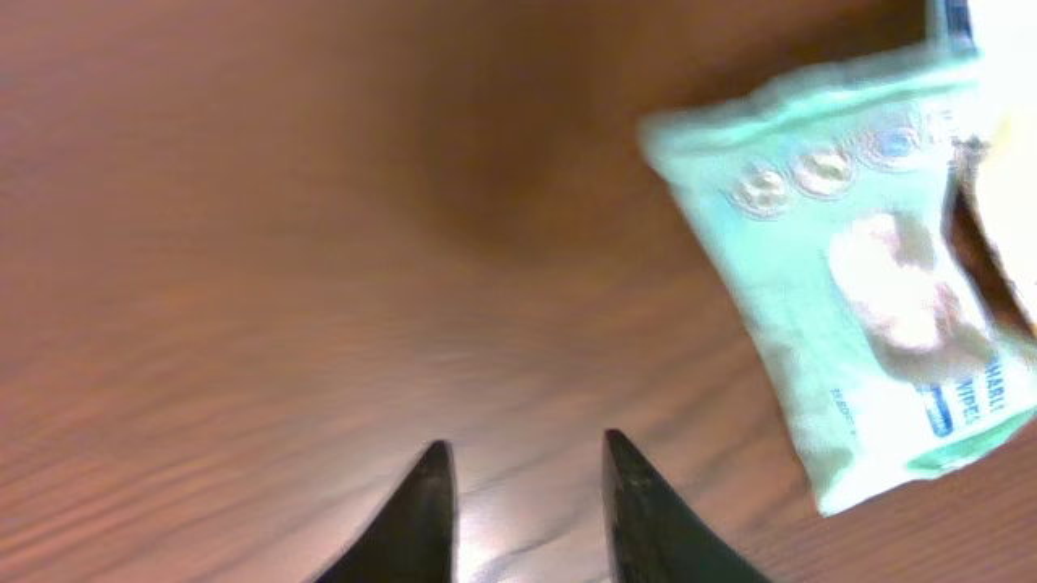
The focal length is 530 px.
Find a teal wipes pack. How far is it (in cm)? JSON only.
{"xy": [804, 169], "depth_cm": 15.7}
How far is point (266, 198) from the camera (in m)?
0.178
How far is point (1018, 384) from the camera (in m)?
0.164
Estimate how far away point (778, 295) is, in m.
0.167
